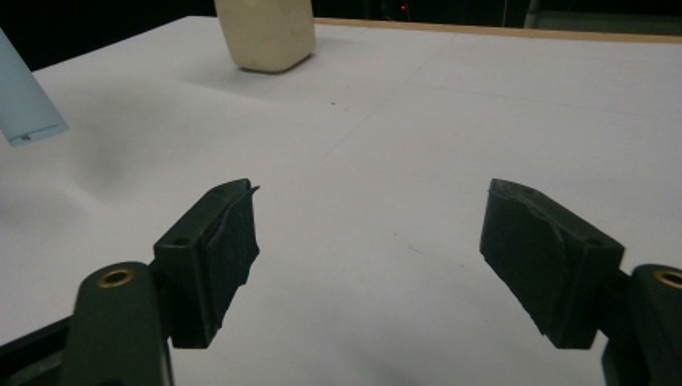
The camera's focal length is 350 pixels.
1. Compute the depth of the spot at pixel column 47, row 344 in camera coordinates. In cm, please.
6.2 centimetres
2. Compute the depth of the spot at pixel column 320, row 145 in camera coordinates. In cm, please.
25.6 centimetres
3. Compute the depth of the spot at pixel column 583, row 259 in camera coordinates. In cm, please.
6.7 centimetres
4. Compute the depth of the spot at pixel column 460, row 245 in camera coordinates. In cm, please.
17.2 centimetres
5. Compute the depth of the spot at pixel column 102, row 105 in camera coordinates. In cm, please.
36.5 centimetres
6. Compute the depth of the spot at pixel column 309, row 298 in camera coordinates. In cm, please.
15.9 centimetres
